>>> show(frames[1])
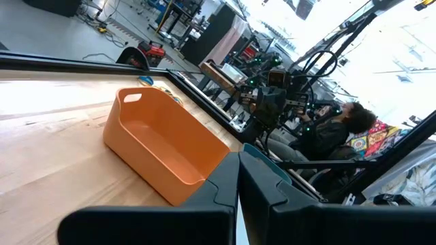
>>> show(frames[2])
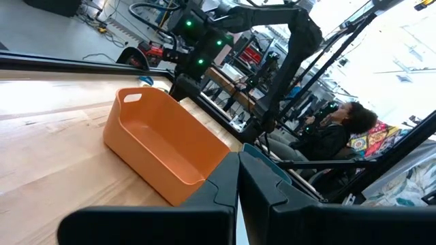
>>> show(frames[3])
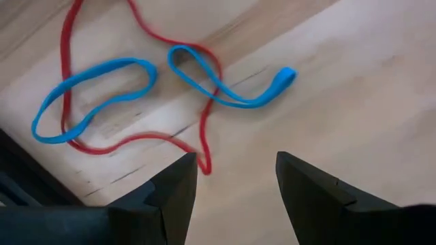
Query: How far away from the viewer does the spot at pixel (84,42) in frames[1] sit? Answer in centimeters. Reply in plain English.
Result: Close to 297.8 cm.
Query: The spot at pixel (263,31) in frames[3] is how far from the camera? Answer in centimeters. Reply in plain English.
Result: The camera is 11.9 cm from the spot at pixel (263,31) in frames[3].
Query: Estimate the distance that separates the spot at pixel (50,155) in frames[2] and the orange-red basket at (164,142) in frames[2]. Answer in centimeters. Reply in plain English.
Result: About 19.7 cm.
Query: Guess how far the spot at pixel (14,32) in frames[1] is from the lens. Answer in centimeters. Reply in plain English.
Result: 210.1 cm or so.
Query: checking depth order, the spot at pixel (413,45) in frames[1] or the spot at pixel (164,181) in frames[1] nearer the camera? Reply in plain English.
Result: The spot at pixel (164,181) in frames[1] is the nearer one.
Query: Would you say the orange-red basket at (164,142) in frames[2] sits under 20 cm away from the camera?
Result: no
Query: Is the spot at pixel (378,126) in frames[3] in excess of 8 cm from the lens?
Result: yes
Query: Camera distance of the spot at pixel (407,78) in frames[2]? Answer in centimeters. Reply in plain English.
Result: I'd say 373.9 cm.
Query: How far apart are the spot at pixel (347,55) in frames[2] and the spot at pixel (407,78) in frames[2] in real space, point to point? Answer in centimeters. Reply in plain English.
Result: Estimated: 102.2 cm.
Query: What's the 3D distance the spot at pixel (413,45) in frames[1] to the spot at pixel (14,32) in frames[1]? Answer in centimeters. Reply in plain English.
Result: About 544.5 cm.
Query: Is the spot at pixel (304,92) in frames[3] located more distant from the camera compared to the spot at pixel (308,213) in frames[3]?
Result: yes
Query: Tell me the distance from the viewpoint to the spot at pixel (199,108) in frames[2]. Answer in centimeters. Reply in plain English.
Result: 78.2 cm.
